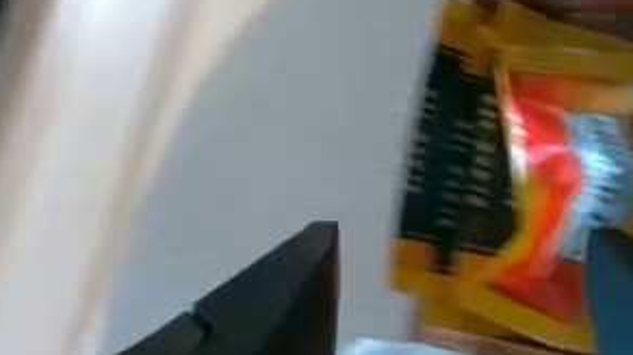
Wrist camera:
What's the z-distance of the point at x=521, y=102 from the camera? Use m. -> about 0.145 metres
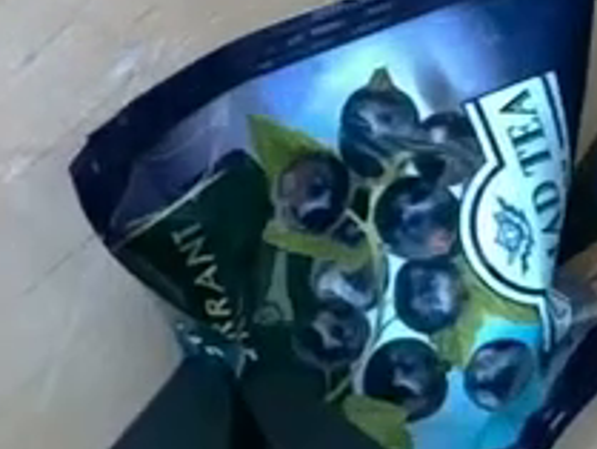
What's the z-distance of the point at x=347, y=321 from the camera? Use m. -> about 0.104 metres
